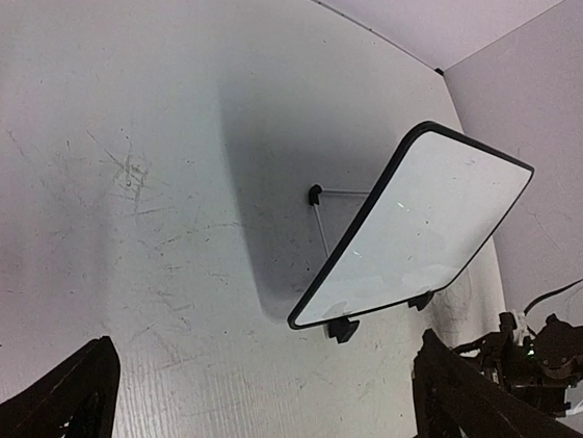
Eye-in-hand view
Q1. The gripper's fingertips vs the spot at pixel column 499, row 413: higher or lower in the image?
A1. Higher.

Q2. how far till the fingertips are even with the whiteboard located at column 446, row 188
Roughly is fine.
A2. ~0.17 m.

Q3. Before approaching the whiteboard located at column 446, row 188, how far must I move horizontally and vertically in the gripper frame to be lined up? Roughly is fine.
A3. 0.14 m right, 0.03 m down.

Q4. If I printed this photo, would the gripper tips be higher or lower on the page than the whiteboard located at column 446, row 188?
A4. Lower.

